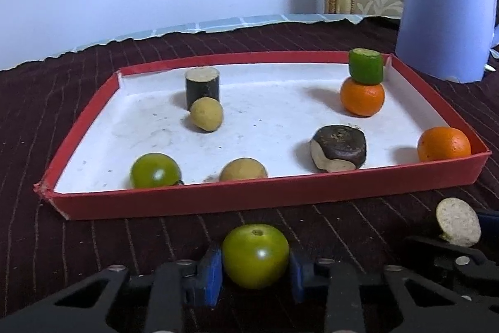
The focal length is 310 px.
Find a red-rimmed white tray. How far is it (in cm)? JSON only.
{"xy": [277, 96], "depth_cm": 30.1}
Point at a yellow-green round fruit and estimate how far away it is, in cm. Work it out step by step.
Position in the image: (256, 252)
Opposite edges: (253, 224), (258, 289)
Size in the image = √((258 - 253)² + (289 - 224)²) = 65 px
Actual size ≈ 2.9 cm
Distance = focal length × actual size / size in the image = 310 × 2.9 / 65 = 13.8 cm
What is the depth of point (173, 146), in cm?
24.7
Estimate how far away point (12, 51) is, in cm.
73.3
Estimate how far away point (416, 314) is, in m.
0.064
